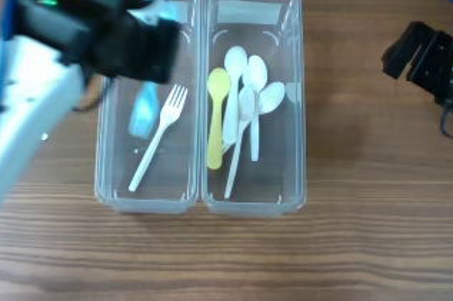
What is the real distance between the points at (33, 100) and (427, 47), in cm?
47.5
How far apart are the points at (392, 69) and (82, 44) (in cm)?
42.6
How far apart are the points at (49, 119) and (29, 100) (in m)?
0.035
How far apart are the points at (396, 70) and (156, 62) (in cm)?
29.4
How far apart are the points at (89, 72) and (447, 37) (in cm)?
43.7
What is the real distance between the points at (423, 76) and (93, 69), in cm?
40.6
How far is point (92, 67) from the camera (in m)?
0.515
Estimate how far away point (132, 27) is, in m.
0.605
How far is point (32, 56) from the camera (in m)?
0.470
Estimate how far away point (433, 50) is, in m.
0.730
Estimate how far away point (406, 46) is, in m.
0.747
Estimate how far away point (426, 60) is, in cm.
73.1
